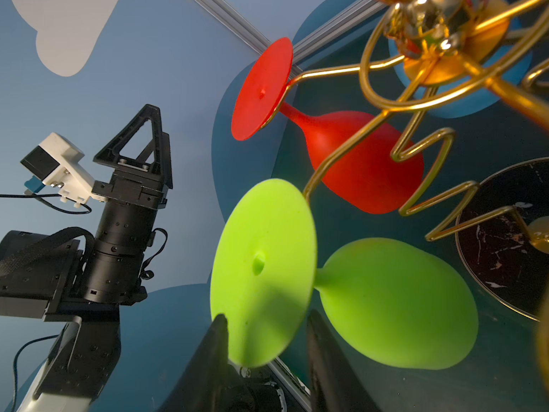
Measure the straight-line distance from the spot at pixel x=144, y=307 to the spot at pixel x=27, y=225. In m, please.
0.303 meters

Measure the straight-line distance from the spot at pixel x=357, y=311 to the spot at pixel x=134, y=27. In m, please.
0.705 meters

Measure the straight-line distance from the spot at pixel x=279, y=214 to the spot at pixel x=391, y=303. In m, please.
0.089 meters

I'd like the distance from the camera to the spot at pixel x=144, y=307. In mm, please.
612 millimeters

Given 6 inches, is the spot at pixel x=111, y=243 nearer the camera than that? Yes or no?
no

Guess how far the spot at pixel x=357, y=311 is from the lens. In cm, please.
14.8 centimeters

